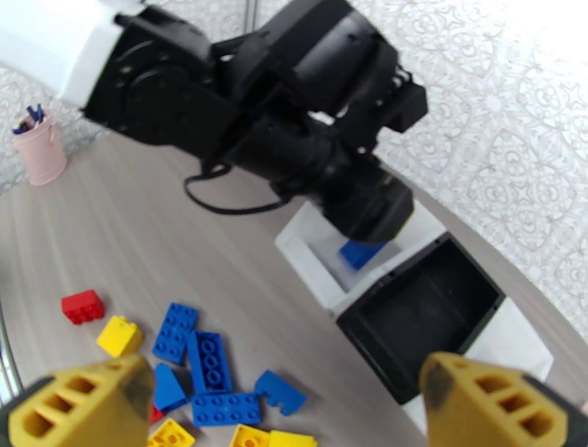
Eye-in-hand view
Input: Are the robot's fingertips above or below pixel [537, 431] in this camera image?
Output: The robot's fingertips appear above pixel [537, 431] in the camera image.
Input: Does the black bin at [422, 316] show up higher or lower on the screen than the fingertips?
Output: In the shot, the black bin at [422, 316] appears higher than the fingertips.
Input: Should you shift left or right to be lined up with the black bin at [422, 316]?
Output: Right.
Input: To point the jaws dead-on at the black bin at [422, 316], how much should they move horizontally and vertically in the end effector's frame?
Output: It's 168mm right and 180mm down in the gripper's frame.
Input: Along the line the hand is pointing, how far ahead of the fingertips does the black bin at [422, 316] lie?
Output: Still 206mm.
